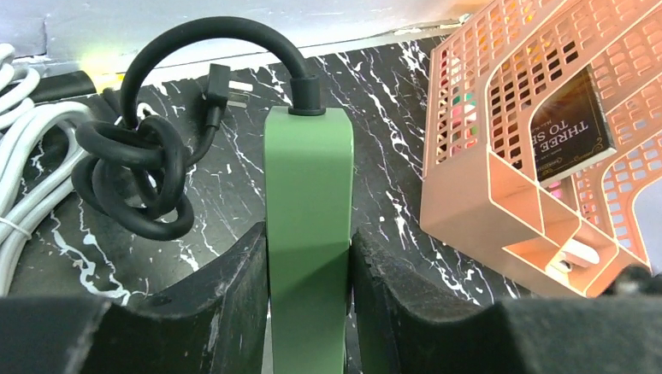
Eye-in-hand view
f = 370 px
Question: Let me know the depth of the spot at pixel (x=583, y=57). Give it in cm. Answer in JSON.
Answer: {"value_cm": 43.3}

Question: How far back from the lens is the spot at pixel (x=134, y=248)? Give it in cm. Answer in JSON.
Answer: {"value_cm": 24.1}

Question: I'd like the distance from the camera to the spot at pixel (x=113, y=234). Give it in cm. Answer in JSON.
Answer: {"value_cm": 23.7}

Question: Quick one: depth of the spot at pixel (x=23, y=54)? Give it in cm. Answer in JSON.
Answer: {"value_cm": 23.9}

